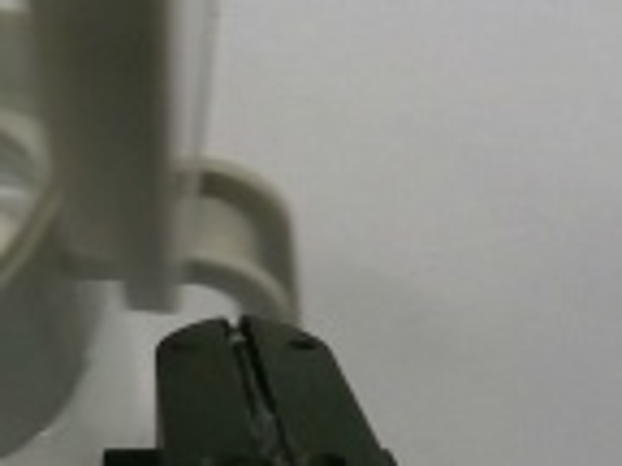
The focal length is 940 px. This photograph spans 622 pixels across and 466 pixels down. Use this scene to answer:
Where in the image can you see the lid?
(118, 49)

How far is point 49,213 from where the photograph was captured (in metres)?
0.124

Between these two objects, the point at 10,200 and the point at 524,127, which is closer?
the point at 10,200

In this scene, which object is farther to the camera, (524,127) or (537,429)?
(524,127)

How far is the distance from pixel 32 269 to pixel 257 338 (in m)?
0.034

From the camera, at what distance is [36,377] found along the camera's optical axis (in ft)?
0.432

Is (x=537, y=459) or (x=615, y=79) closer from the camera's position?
(x=537, y=459)

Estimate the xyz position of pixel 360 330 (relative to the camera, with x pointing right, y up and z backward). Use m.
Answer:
(0.012, -0.025, -0.245)

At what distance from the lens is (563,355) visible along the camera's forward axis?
9.52 inches

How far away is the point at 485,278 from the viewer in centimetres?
25.8

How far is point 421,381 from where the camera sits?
23.4 centimetres

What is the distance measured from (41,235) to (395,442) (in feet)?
0.406

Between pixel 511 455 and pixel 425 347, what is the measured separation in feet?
0.115

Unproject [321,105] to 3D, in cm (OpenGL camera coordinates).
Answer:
(0.2, 3.9, -30.7)

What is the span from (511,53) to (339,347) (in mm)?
134

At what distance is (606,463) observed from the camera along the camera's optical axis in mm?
221

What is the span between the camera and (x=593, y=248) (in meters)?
0.268

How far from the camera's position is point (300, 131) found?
0.978ft
